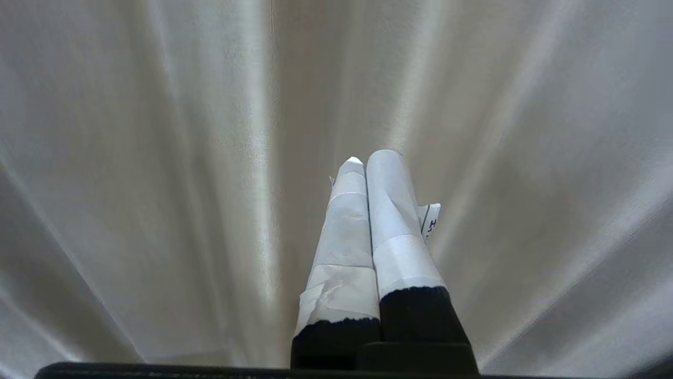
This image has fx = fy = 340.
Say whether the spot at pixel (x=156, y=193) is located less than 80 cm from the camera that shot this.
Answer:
Yes.
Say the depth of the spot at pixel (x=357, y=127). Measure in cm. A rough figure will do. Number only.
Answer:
28
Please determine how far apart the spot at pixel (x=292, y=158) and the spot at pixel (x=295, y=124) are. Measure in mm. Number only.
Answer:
33
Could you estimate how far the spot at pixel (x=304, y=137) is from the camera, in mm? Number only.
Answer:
289
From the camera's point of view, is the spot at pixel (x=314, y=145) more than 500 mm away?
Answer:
No.
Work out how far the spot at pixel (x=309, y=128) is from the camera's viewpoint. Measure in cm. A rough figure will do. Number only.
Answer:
28
